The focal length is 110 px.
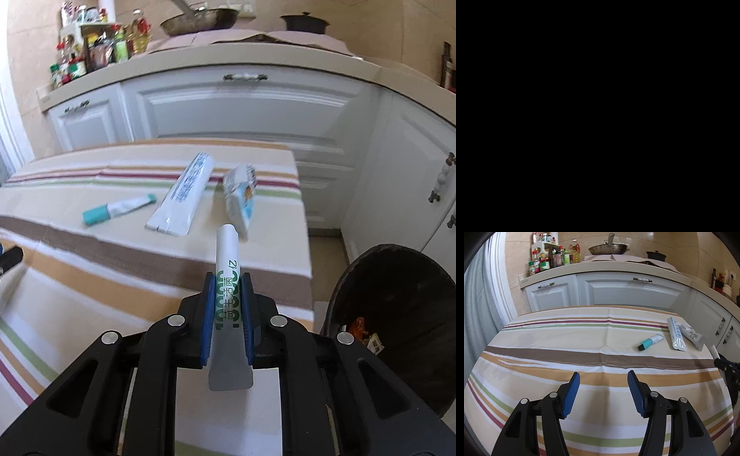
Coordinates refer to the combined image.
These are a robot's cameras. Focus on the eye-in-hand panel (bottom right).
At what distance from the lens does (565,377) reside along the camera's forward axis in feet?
0.52

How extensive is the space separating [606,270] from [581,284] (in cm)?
17.2

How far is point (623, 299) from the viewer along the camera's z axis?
2.023 feet

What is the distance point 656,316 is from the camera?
0.31 meters

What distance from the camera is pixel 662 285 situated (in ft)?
1.70

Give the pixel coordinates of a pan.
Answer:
(608, 248)

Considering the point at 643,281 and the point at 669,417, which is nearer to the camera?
the point at 669,417

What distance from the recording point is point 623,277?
51.3cm

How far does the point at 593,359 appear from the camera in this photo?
185mm

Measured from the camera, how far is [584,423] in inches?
4.18

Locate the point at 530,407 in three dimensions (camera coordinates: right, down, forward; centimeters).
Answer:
(-5.7, 4.7, 5.8)

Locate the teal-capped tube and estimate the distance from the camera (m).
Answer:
(650,342), 0.195 m

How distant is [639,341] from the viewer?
0.22m

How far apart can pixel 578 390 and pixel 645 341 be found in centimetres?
14.5

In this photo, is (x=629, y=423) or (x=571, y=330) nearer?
(x=629, y=423)

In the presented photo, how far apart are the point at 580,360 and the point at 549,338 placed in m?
0.11

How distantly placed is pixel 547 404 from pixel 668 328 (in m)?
0.29

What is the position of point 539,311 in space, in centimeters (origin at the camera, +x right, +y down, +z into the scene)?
(-26.9, -15.2, 37.0)

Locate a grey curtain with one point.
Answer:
(477, 300)

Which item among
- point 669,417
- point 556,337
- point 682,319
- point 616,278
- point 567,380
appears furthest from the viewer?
point 616,278
